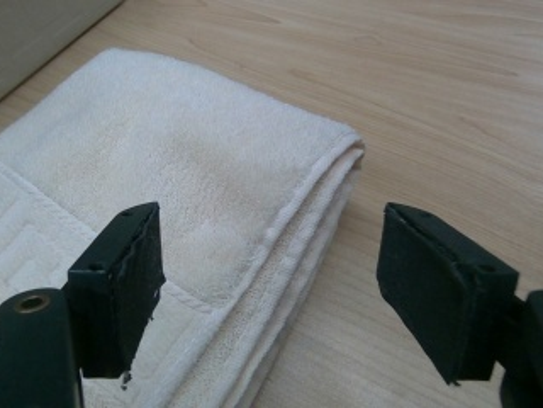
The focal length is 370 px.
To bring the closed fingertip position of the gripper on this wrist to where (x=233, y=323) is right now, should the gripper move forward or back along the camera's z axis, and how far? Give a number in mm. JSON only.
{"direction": "forward", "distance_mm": 20}

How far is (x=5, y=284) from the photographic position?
0.441ft

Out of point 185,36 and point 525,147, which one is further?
point 185,36

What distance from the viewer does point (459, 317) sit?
0.071 m

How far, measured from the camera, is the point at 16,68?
0.832 feet

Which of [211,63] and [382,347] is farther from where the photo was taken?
[211,63]

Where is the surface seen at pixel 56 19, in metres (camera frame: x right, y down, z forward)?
(-0.165, -0.142, 0.268)

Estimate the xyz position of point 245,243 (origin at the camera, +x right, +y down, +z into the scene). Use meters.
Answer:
(-0.010, 0.015, 0.142)

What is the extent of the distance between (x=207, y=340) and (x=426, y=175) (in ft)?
0.504

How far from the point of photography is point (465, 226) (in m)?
0.196

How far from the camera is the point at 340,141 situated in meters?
0.154

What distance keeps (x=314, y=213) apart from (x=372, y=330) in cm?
6.3

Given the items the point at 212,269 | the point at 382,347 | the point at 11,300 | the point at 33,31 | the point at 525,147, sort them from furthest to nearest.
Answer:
the point at 33,31 > the point at 525,147 > the point at 382,347 > the point at 212,269 > the point at 11,300

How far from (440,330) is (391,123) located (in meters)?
0.183

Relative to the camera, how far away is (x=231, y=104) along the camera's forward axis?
16.7cm

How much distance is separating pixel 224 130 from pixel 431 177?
12.4 centimetres

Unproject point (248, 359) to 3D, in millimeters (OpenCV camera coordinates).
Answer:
(-8, 56, 132)

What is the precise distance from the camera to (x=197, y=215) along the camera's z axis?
14.9cm

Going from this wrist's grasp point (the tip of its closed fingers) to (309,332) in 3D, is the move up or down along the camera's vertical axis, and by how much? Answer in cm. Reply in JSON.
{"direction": "down", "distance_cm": 5.1}

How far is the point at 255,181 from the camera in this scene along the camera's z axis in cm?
14.8

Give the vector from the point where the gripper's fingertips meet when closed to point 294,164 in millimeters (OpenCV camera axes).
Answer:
(10, -22, 35)

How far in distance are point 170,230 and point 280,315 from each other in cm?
5.4

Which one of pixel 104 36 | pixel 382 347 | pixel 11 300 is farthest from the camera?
pixel 104 36

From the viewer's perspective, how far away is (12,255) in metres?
0.140

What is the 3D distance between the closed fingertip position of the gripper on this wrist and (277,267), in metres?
0.035

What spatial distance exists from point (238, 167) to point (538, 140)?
0.614ft

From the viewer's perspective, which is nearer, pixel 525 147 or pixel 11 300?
pixel 11 300
